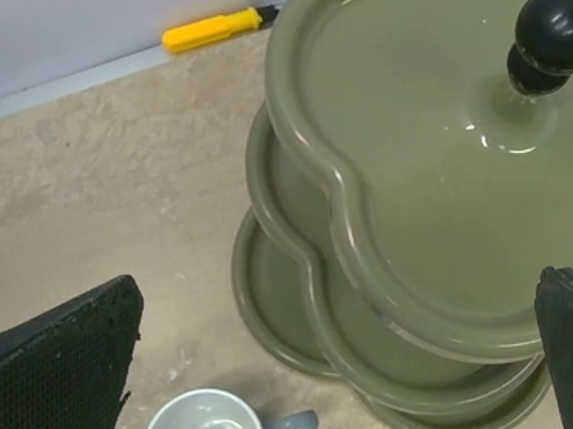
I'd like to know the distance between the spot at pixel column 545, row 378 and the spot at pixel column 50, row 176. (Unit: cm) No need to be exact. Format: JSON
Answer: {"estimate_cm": 40}
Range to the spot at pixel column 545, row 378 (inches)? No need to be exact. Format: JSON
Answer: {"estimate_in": 18}
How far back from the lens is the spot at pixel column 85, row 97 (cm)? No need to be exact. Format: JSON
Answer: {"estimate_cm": 55}
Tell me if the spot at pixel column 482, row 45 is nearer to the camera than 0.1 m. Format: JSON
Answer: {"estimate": false}
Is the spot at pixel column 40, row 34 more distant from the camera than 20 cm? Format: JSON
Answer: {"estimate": true}
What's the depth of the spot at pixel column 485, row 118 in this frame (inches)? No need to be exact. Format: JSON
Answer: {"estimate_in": 11}
